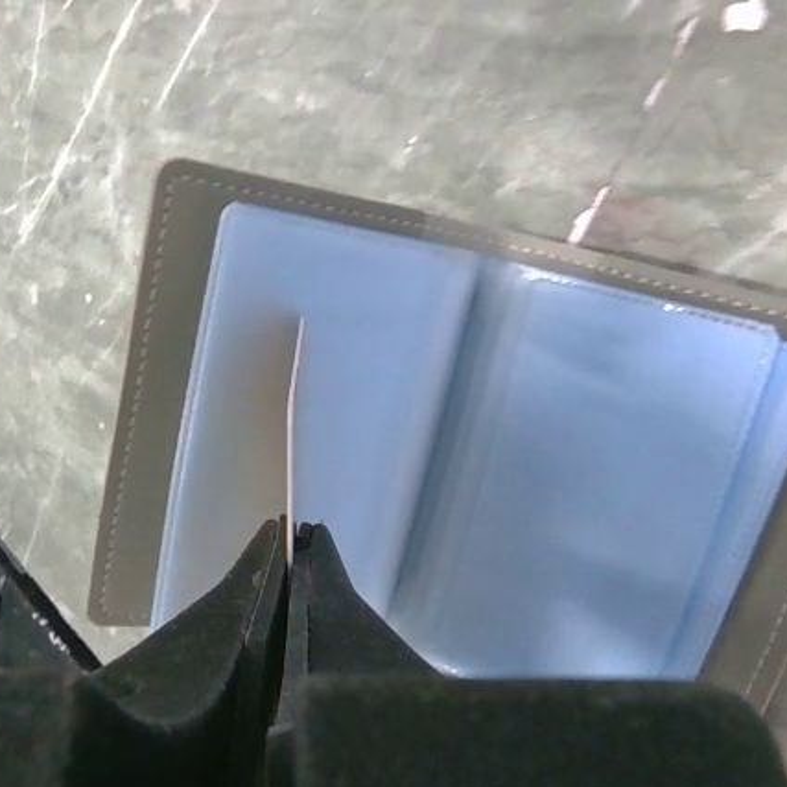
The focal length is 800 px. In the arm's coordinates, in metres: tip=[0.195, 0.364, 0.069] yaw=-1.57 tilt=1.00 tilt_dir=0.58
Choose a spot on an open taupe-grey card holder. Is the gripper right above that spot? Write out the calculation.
Open taupe-grey card holder: at (157, 369)
Where the gripper would land: (382, 517)
Gap right in the image ≈ -0.028 m
Gap up in the image ≈ 0.031 m
Image right, in the arm's axes = (cos(yaw), sin(yaw)) = (cos(-1.57), sin(-1.57)) = (0.001, -1.000)
Image up, in the arm's axes = (-sin(yaw), cos(yaw)) = (1.000, 0.001)
Move = gap right * image right + gap up * image up = -0.028 * (0.001, -1.000) + 0.031 * (1.000, 0.001) = (0.031, 0.028) m
New position = tip + move = (0.195, 0.364) + (0.031, 0.028) = (0.226, 0.392) m
Length of the move = sqrt(0.031^2 + 0.028^2) = 0.042 m
Lined up (within 0.02 m)? 0.042 >= 0.02, so no
